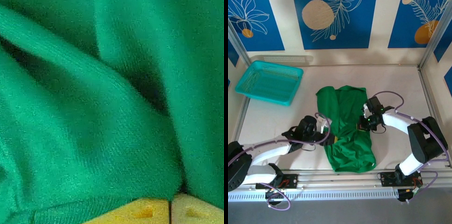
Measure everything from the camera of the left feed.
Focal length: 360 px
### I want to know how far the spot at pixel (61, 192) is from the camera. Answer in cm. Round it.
11 cm, roughly.

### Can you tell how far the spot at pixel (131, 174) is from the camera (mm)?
Roughly 95 mm from the viewpoint.

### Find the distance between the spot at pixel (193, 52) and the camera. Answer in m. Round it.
Its depth is about 0.09 m.

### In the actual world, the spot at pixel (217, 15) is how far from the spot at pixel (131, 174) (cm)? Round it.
Just about 5 cm.

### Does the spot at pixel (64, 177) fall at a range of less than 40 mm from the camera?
No.

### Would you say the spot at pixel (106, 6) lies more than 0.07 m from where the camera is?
Yes.

